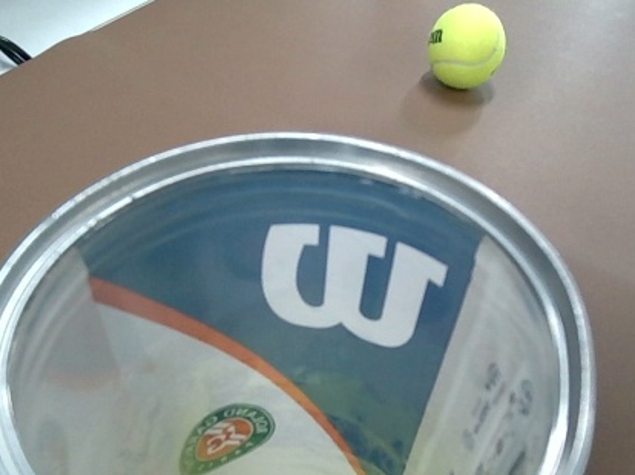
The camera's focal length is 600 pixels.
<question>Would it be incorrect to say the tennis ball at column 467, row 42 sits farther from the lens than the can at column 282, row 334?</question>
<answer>no</answer>
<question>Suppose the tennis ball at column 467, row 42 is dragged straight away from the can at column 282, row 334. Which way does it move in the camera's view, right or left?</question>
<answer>right</answer>
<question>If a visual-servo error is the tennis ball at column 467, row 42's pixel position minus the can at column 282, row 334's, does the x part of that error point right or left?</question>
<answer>right</answer>
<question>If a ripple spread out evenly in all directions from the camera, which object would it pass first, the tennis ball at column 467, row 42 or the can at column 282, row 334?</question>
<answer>the can</answer>
